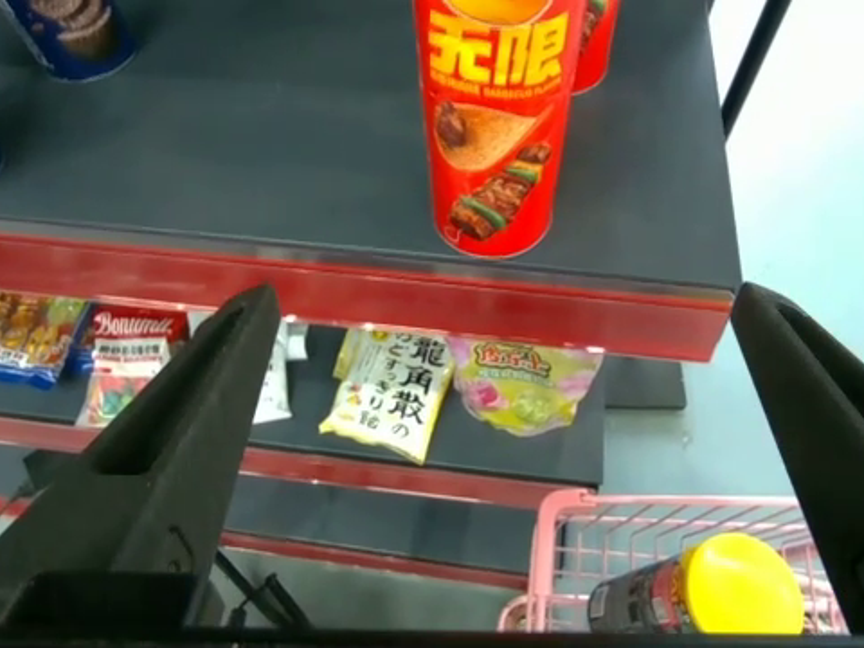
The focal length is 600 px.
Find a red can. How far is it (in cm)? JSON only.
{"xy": [497, 44], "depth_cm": 19.3}
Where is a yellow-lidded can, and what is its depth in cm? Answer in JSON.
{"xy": [720, 591], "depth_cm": 34.0}
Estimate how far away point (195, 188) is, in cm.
35.2
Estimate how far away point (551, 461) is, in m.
0.677
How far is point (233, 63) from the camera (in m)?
0.412
